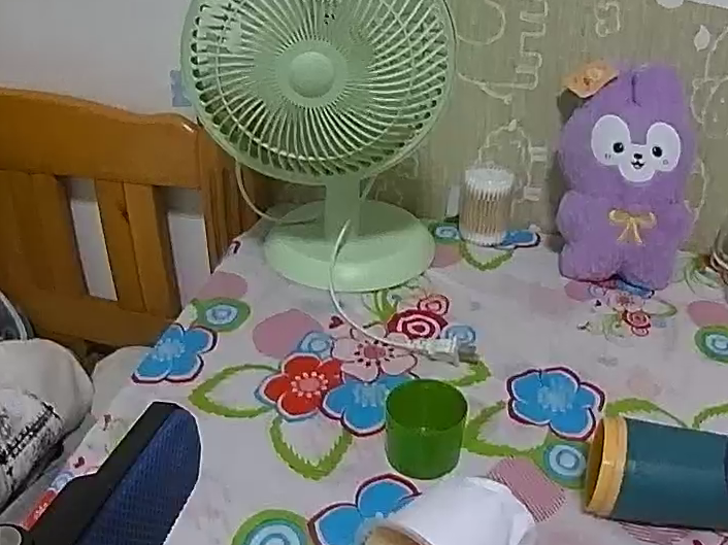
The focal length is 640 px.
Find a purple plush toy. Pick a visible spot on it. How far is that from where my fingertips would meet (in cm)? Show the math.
Where the fingertips would meet: at (456, 392), depth ~ 13.1 cm
Purple plush toy: at (625, 183), depth ~ 59.4 cm
Forward = object depth - fingertip depth = 59.4 - 13.1 = 46.3 cm
Right of the fingertips ~ 16.1 cm
Down from the fingertips ~ -7.6 cm
Straight-line distance = sqrt(forward**2 + right**2 + down**2) = sqrt(46.3**2 + 16.1**2 + (-7.6)**2) = 49.6 cm
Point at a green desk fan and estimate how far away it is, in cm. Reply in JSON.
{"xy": [329, 106], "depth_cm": 46.5}
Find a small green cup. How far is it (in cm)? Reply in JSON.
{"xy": [427, 428], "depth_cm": 40.6}
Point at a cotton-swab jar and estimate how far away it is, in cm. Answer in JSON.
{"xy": [489, 206], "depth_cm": 67.2}
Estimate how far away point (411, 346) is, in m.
0.507
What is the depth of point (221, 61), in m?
0.457
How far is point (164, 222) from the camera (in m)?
0.743
